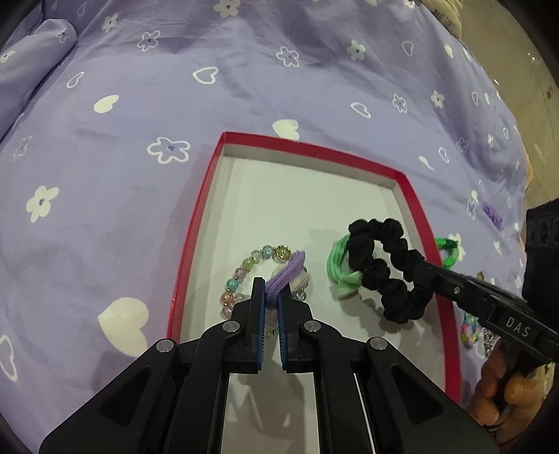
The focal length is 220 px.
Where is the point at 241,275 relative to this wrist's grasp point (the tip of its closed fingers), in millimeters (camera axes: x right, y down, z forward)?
(-19, -4, 12)

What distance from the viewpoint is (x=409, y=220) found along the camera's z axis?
201 millimetres

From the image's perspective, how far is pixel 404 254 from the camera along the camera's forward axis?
14.2 cm

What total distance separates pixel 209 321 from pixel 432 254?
201 mm

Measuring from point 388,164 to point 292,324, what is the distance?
0.858 ft

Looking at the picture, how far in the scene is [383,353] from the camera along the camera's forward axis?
0.060 meters

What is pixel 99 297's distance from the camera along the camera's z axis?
0.104 meters

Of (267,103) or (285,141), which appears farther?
(267,103)

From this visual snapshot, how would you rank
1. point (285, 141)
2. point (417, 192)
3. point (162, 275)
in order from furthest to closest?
point (417, 192) > point (285, 141) > point (162, 275)

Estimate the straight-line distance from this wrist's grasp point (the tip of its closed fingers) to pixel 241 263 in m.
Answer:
0.029

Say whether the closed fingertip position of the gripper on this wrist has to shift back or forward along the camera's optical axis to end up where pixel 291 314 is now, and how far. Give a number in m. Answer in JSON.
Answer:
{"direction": "back", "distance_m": 0.039}

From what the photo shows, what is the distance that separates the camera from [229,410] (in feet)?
0.306

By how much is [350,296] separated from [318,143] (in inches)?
7.29

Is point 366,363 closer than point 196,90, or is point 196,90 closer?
point 366,363

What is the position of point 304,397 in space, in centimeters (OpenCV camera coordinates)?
(2.2, 10.7, 10.6)

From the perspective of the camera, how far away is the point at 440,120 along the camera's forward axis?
0.348 meters

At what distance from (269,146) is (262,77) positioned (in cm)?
14.5

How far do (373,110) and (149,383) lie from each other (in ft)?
1.345

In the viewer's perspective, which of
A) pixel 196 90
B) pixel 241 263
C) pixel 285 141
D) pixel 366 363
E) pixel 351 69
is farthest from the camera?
pixel 351 69

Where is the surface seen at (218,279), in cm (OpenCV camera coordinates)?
(-3.4, 3.3, 13.8)

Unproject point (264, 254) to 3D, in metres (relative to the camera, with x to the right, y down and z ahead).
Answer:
(-0.004, 0.017, 0.154)

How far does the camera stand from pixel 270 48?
0.254 m

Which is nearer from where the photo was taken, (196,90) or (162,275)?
(162,275)

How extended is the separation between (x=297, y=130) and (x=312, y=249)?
0.164 m

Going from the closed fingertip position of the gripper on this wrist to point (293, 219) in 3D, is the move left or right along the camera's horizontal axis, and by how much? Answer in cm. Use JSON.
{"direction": "right", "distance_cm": 2.0}

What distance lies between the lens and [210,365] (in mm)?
59

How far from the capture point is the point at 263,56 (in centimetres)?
25.3
